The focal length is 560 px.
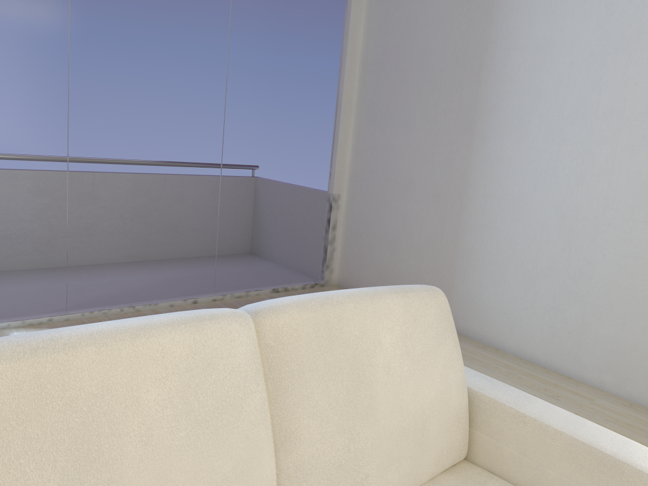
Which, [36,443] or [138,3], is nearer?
[36,443]

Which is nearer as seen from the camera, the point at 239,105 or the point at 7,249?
the point at 7,249

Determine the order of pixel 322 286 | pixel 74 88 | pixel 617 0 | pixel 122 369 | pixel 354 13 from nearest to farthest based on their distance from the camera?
pixel 122 369 → pixel 617 0 → pixel 74 88 → pixel 354 13 → pixel 322 286

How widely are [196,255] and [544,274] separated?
2.25 metres

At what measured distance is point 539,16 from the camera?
3.26m

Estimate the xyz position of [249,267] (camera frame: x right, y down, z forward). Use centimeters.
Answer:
(-56, 18, 416)

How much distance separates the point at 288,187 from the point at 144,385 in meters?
3.34

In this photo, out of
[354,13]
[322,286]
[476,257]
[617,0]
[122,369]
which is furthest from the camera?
[322,286]

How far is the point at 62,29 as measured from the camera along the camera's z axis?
3.05 meters

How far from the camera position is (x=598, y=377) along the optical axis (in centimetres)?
310

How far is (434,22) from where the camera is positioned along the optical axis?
151 inches

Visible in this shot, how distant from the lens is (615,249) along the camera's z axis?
9.84ft

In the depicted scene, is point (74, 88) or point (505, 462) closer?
point (505, 462)

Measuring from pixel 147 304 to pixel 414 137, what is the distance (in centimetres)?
216

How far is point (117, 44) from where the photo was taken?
3.24 metres

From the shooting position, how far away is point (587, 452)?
4.38ft

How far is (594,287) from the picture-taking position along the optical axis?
3094mm

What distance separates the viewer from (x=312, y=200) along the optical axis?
4.43 meters

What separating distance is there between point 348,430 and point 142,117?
2.74m

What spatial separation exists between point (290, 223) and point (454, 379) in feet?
9.61

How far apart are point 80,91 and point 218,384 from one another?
265 cm

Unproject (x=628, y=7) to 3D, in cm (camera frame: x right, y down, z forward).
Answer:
(157, -121, 289)

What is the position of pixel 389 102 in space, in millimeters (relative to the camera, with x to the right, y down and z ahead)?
(487, -1042, 4172)
